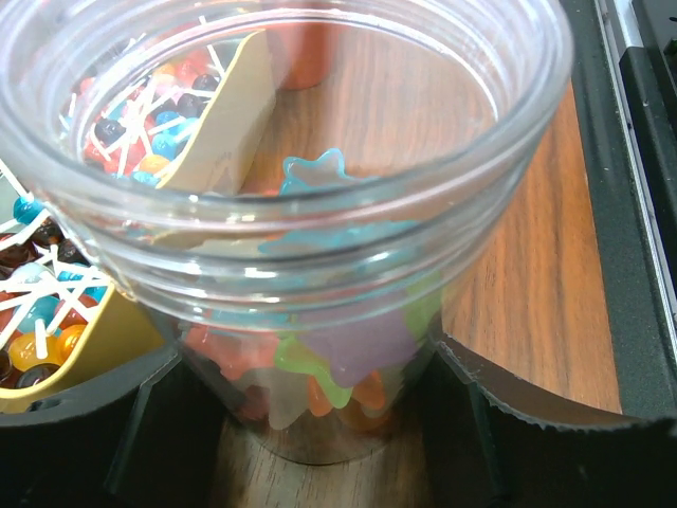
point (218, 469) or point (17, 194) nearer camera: point (218, 469)
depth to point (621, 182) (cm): 22.4
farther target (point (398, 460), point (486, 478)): point (398, 460)
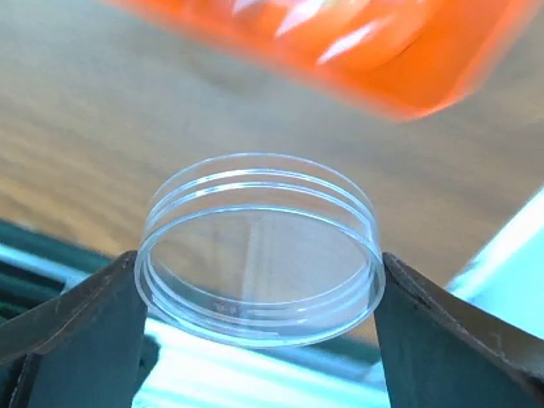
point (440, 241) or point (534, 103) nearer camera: point (534, 103)
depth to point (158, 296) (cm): 14.5
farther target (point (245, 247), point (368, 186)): point (368, 186)
